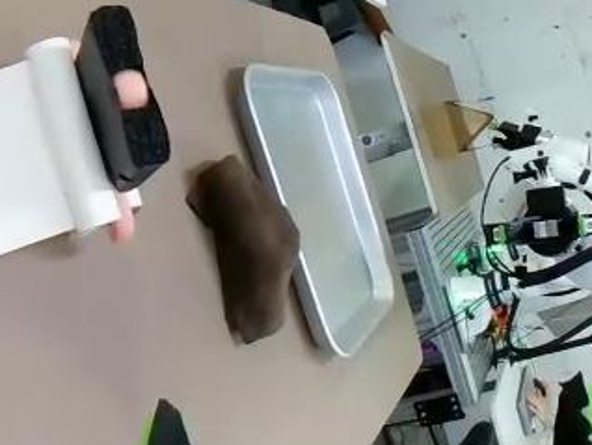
physical length of the brown terry cloth (centimeters) = 16.5
